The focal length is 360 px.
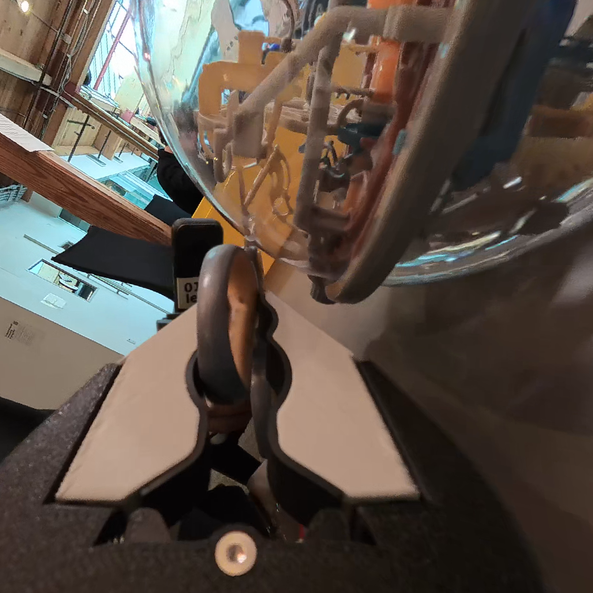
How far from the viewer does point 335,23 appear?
0.084 m

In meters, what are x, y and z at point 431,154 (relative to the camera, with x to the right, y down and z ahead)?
(0.027, -0.029, 0.083)

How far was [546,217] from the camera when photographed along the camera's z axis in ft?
0.432

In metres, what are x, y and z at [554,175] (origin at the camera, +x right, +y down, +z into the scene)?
(0.073, -0.034, 0.119)

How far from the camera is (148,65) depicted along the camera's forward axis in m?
0.122

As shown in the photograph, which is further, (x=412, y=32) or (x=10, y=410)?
(x=10, y=410)

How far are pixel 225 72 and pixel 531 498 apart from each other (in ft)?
0.528

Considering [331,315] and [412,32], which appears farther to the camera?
[331,315]

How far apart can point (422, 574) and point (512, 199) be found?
10.8cm

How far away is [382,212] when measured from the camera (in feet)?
0.306

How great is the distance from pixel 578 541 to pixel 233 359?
11.2cm

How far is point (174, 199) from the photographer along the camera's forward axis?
2.325m

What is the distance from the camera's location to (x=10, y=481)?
0.183 feet

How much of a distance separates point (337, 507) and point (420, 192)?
0.228ft

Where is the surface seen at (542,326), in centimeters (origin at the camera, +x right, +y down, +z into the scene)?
(9.4, 1.3, 15.5)

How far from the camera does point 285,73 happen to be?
0.314 feet

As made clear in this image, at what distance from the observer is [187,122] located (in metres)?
0.119

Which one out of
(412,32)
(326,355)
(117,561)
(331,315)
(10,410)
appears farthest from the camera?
(10,410)

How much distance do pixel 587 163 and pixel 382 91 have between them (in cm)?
6.8

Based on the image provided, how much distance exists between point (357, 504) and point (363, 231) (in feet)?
0.223

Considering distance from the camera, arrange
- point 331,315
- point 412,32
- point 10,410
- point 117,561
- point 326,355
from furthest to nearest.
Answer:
point 10,410
point 331,315
point 326,355
point 412,32
point 117,561

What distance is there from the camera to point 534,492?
0.404 ft
